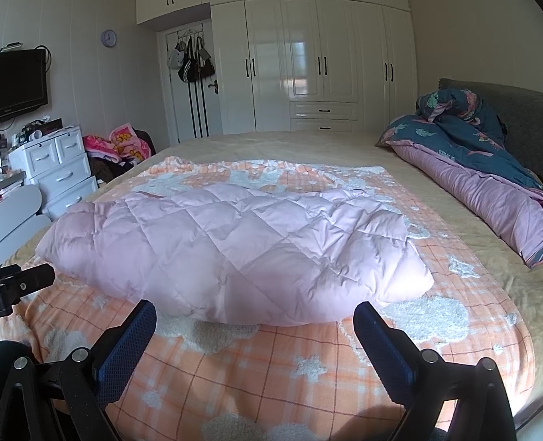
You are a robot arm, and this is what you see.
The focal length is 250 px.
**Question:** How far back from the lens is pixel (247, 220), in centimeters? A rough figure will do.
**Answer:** 31 centimetres

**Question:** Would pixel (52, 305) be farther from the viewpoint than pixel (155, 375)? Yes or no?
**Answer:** Yes

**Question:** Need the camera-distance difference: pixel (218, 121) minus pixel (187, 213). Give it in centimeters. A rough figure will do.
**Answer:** 283 centimetres

